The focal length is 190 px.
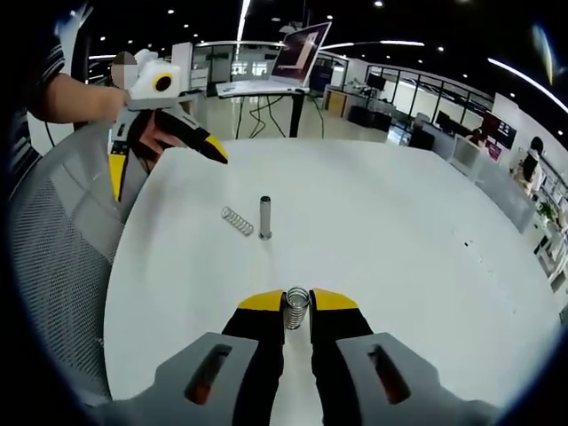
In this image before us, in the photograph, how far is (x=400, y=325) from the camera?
0.489ft

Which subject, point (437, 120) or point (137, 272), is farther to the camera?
point (437, 120)

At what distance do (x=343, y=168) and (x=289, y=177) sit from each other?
142mm

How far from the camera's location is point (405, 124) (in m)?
4.281

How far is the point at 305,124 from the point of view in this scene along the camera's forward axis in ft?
11.328

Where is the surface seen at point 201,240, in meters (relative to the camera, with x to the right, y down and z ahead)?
(-0.112, 0.038, 0.214)

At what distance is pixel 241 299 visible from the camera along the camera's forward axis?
165 millimetres

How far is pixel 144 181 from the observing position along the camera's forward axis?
30.3cm

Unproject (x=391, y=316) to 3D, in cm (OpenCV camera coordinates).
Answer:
(10.9, 11.5, 15.9)

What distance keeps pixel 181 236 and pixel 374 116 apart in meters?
5.208

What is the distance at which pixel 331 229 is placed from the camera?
0.256 m

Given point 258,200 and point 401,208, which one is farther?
point 401,208

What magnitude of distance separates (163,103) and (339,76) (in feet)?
20.431

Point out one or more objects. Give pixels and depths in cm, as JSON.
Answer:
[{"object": "held spring", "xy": [297, 306], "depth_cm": 11.3}]

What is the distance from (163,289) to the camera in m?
0.154

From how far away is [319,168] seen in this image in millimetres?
397

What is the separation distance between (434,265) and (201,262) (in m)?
0.319

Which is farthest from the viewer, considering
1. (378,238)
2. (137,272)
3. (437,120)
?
(437,120)
